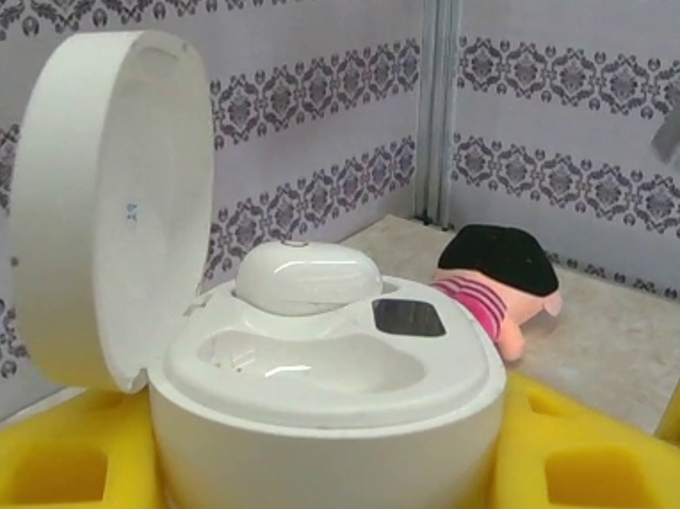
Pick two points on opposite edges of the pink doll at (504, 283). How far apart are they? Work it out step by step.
Physical span: about 10.5 cm
Opposite edges: (458, 234), (535, 316)
Span in the image = sqrt((535 - 458)^2 + (316 - 234)^2) = 112 px
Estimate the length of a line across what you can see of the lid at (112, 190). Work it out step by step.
Physical span: about 3.6 cm
Opposite edges: (112, 32), (112, 388)
Span in the image = 388 - 32 = 356 px
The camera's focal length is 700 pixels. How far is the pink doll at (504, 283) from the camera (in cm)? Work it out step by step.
Distance from the camera = focal length * physical span / span in the image = 700 * 10.5 / 112 = 65.6 cm
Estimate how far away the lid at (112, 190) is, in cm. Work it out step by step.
Distance from the camera = focal length * physical span / span in the image = 700 * 3.6 / 356 = 7.1 cm
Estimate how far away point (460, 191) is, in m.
0.982
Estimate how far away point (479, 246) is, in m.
0.681
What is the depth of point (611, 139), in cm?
82.8
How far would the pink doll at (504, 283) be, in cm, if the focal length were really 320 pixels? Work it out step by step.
Distance from the camera = focal length * physical span / span in the image = 320 * 10.5 / 112 = 30.0 cm
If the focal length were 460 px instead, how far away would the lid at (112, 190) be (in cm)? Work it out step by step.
Distance from the camera = focal length * physical span / span in the image = 460 * 3.6 / 356 = 4.7 cm
